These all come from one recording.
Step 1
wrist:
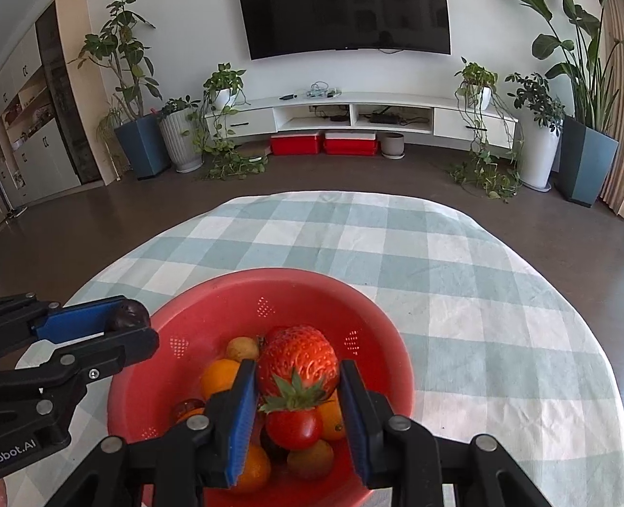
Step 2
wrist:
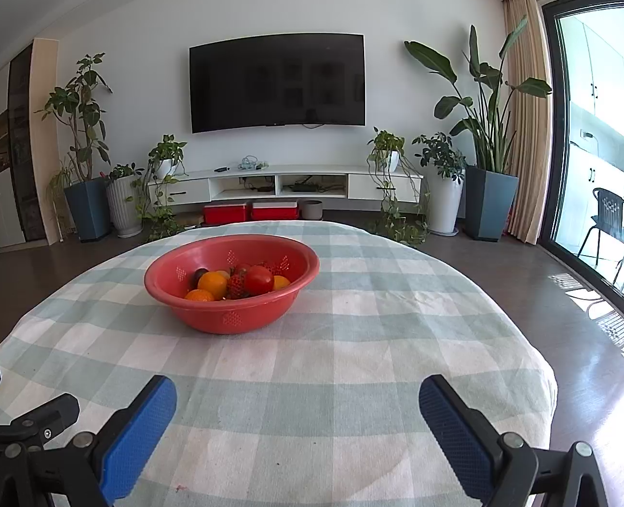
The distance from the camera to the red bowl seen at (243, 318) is 26.3 centimeters.
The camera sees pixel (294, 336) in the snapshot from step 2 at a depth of 28.4 centimeters.
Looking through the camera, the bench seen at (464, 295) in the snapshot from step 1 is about 26.7 centimeters away.
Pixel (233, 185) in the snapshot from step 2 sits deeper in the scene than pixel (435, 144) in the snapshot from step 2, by 36.2 centimeters.
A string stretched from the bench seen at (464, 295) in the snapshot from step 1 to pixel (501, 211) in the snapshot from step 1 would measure 136.5 centimeters.
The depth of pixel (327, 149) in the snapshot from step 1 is 196.7 centimeters.
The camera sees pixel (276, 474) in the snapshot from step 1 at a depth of 15.0 centimeters.
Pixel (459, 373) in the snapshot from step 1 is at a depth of 20.1 centimeters.
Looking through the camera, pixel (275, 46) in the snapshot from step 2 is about 184.9 centimeters away.
